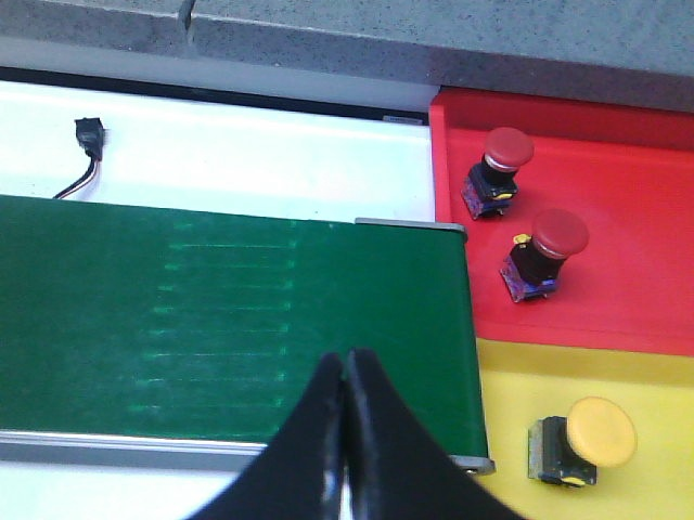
Prompt: Considering the yellow button at (601,432) and the yellow tray at (531,381), which is farther from the gripper's fingertip position?
Response: The yellow tray

Prompt: Which way — left or right — should the gripper slide to line up with the red button at (510,146)?
Response: Right

Prompt: In this photo, which way must the yellow button at (601,432) travel vertically to reach the red button at (510,146): up or down?
Response: Up

